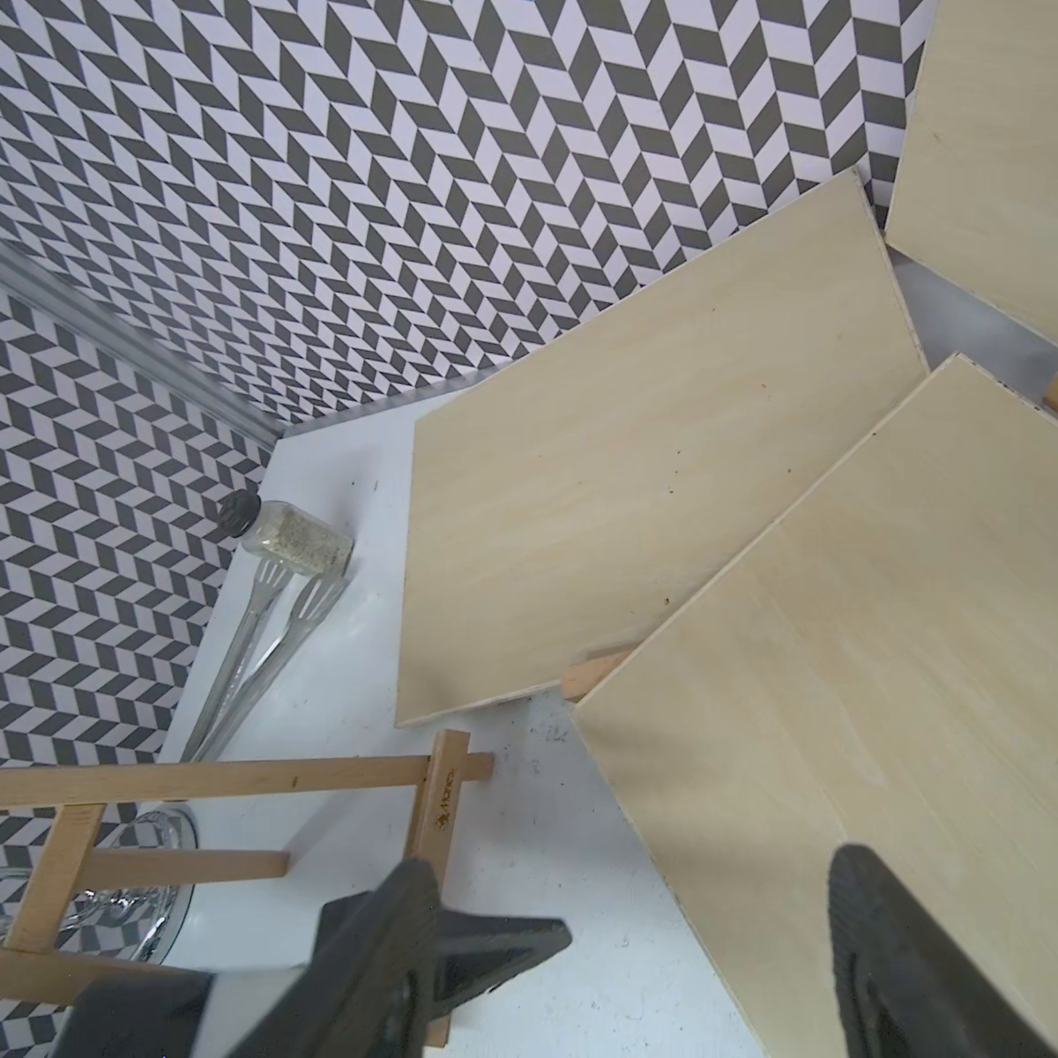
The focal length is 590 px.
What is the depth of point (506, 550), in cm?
45.5
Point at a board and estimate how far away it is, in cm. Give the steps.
Pixel: (607, 468)
Edge pixels: (404, 604), (903, 309)
Apparent size = √((903 - 404)² + (604 - 309)²) = 580 px
True size ≈ 40.3 cm
Distance = focal length × true size / apparent size = 590 × 40.3 / 580 = 41.0 cm
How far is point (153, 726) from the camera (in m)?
0.76
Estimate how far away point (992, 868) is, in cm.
22.4
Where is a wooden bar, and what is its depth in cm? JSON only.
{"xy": [301, 777], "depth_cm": 32.5}
